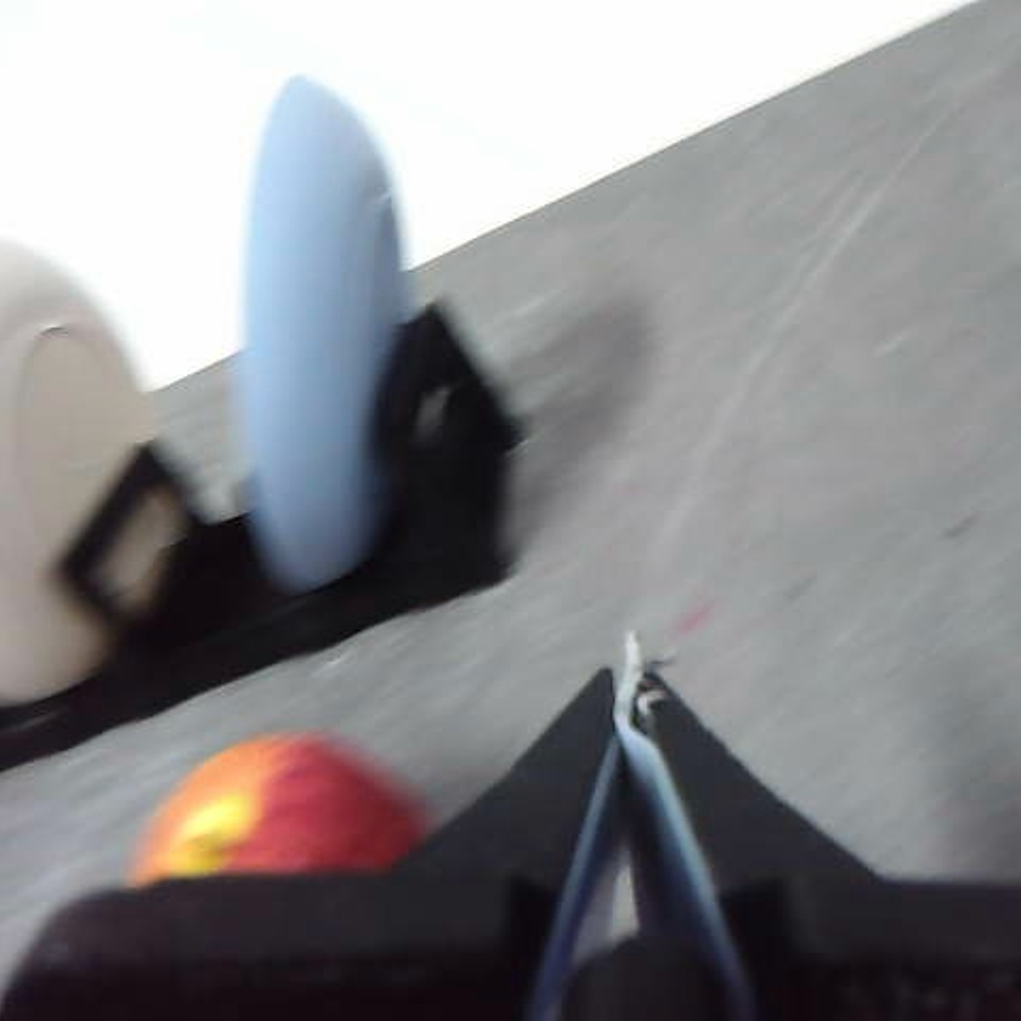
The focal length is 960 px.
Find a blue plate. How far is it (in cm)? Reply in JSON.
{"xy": [326, 298], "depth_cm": 30.4}
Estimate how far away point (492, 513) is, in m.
0.40
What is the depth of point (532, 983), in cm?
6.7
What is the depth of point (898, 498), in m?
0.32
